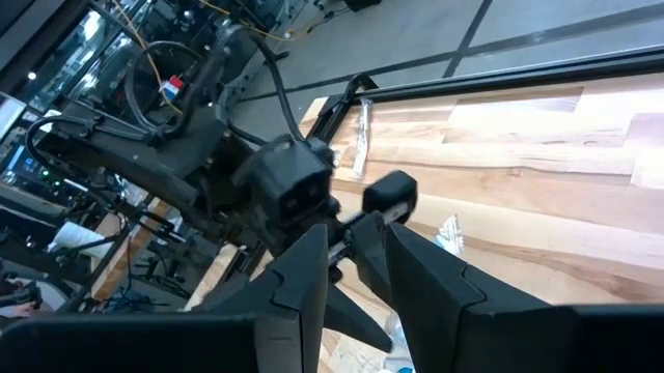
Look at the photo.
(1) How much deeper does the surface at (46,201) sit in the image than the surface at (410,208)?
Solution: By about 2627 mm.
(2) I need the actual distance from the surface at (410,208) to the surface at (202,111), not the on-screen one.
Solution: Around 189 mm.
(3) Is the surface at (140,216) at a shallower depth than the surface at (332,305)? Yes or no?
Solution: no
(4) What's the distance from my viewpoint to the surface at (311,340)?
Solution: Depth: 72 mm.
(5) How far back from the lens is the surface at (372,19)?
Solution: Depth: 3239 mm.
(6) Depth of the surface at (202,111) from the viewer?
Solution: 270 mm or so.
